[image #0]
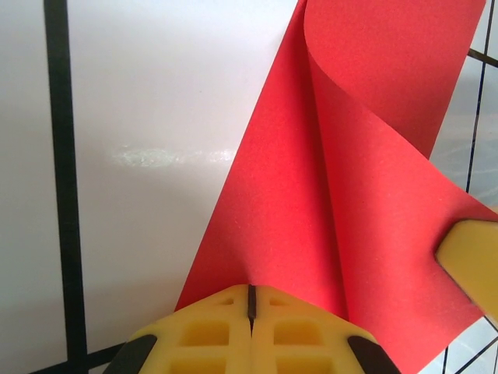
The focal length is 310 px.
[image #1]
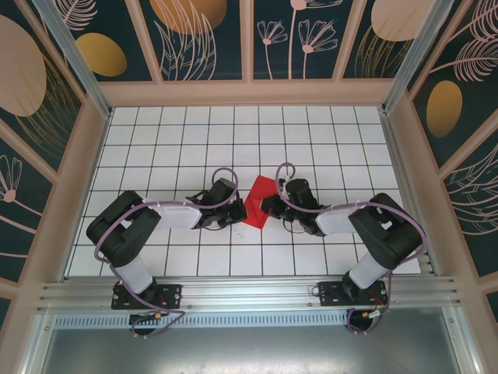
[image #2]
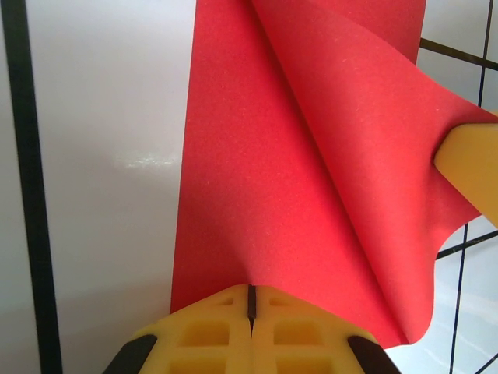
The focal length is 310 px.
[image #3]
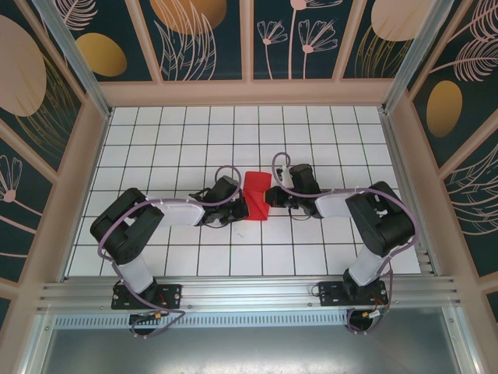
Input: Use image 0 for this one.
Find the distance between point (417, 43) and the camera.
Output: Measured from the camera, point (417, 43) is 12.7 centimetres away.
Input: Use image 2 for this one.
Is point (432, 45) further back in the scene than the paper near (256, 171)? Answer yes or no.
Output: yes
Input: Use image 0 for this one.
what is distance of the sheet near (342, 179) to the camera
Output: The picture puts the sheet near (342, 179) at a depth of 9.2 centimetres.
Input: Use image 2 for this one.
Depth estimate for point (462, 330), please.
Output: From the look of it, point (462, 330) is 18.9 centimetres from the camera.
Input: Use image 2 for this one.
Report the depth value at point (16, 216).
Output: The camera is separated from point (16, 216) by 6.2 centimetres.
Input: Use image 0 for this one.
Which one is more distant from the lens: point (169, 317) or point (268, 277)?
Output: Of point (169, 317) and point (268, 277), the one with the larger depth is point (268, 277).
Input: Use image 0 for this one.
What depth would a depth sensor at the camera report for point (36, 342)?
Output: Point (36, 342) appears at a camera distance of 6.5 centimetres.
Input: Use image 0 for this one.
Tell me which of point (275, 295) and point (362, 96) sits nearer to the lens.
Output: Between point (275, 295) and point (362, 96), the one that comes first in depth is point (275, 295).
